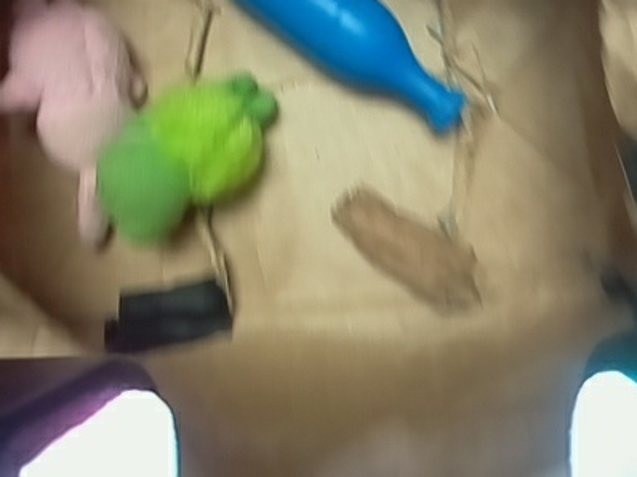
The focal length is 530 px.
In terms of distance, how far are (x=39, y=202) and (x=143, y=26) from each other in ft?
0.286

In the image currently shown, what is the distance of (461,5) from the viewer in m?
0.209

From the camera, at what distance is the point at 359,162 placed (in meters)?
0.217

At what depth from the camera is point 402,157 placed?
215 millimetres

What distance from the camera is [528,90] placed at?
8.20 inches

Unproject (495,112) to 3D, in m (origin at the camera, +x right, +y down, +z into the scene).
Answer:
(0.073, -0.051, 0.210)

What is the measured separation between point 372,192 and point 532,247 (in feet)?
0.225

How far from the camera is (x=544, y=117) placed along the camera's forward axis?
208 mm

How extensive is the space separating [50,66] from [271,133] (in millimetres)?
89

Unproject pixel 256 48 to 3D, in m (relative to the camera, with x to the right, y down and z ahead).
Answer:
(-0.026, -0.080, 0.219)

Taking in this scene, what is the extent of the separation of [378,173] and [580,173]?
0.083 meters

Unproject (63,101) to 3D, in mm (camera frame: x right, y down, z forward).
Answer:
(-98, -52, 200)

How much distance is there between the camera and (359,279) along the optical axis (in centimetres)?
21.6

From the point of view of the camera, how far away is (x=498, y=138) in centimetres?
21.1

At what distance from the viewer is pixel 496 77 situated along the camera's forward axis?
0.688 ft

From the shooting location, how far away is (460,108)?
204 millimetres

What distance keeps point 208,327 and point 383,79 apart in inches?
4.74

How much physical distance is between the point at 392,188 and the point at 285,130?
0.051 meters
